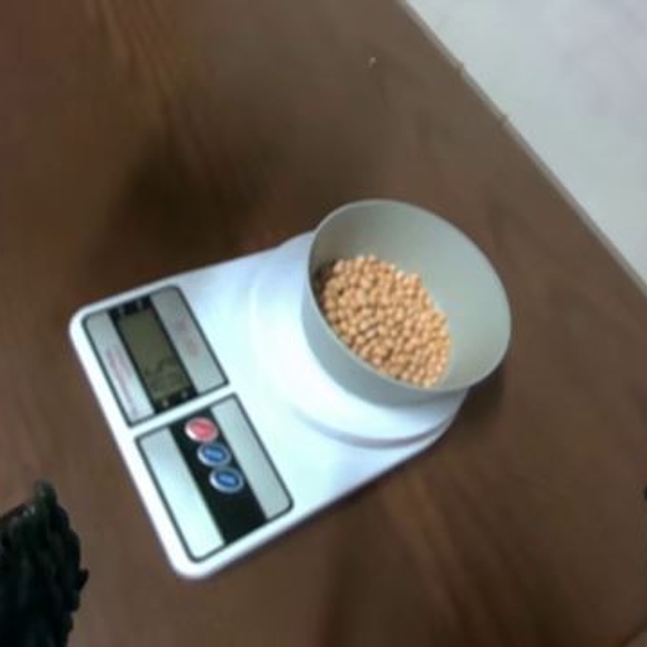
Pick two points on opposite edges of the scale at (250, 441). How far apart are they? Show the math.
Real size ≈ 15.0 cm
Edge pixels: (213, 266), (331, 502)
Size in the image = √((331 - 213)² + (502 - 266)²) = 264 px
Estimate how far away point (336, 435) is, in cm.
31.0
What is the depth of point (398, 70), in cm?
57.5
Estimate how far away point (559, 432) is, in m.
0.41
